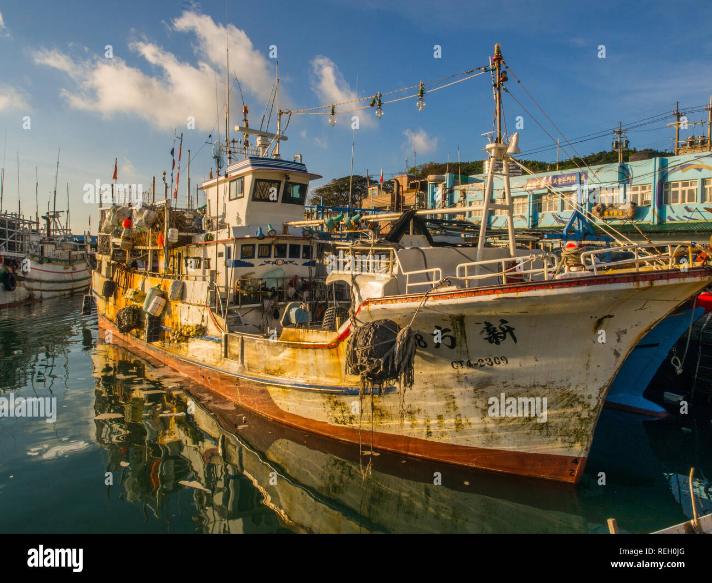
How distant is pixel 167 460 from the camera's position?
8469 mm

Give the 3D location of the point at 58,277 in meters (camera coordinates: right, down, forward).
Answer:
(-27.04, -1.30, 38.06)

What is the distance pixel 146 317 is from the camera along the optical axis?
14.6m

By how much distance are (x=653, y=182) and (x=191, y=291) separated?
2357cm

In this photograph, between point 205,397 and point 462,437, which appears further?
point 205,397

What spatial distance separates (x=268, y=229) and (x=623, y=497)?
34.8 feet

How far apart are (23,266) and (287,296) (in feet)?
107

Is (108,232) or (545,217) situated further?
(545,217)

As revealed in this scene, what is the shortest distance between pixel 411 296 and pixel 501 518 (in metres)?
3.75

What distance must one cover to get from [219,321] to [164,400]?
9.46ft

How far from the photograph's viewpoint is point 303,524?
654 cm

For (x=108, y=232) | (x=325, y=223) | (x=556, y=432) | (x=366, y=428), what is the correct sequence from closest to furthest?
1. (x=556, y=432)
2. (x=366, y=428)
3. (x=325, y=223)
4. (x=108, y=232)

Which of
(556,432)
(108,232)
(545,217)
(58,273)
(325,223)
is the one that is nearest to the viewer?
(556,432)

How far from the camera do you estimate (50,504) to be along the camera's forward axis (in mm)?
6672

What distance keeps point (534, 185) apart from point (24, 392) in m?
23.2

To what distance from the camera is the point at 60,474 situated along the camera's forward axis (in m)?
7.62

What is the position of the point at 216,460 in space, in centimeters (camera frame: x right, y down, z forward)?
(-284, 342, 848)

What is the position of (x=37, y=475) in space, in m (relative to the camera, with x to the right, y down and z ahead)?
(-5.74, 3.33, 7.54)

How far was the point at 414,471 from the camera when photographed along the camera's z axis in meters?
7.83

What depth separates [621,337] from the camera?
6504 mm

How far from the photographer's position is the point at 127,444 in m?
9.05

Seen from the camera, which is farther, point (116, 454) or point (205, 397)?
point (205, 397)

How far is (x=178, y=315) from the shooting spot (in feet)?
44.1
